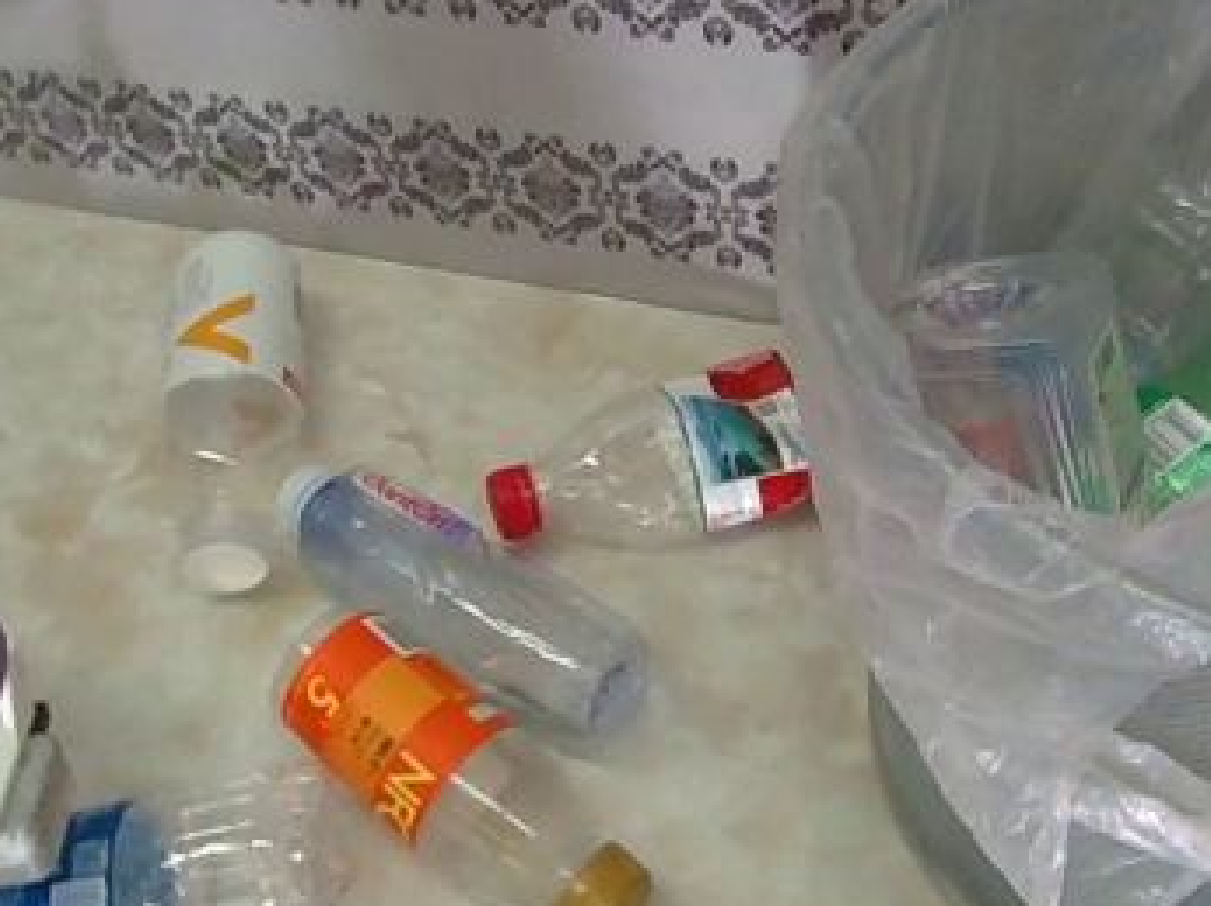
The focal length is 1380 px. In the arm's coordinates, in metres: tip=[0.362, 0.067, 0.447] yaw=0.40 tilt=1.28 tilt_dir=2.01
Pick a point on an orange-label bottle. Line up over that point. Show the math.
Orange-label bottle: pixel (393, 722)
Where the gripper would land: below the picture
Error right in the picture ~ -0.110 m
Error up in the picture ~ 0.216 m
Picture right, in the arm's axes = (cos(yaw), sin(yaw)) = (cos(0.40), sin(0.40)) = (0.921, 0.389)
Picture up, in the arm's axes = (-sin(yaw), cos(yaw)) = (-0.389, 0.921)
Move = error right * picture right + error up * picture up = -0.110 * (0.921, 0.389) + 0.216 * (-0.389, 0.921) = (-0.185, 0.156) m
New position = tip + move = (0.362, 0.067) + (-0.185, 0.156) = (0.177, 0.223) m
Distance to move = sqrt((-0.185)**2 + 0.156**2) = 0.242 m
Lined up already (within 0.02 m)? 0.242 >= 0.02, so no
